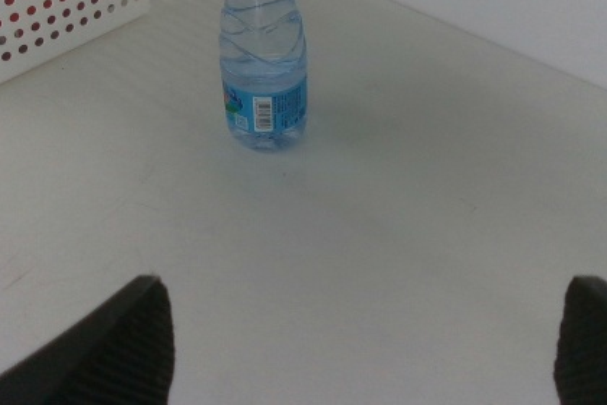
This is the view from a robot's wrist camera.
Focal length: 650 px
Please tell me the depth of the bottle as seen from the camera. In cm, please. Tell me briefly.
Roughly 45.6 centimeters.
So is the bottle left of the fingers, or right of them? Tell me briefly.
I'm going with left.
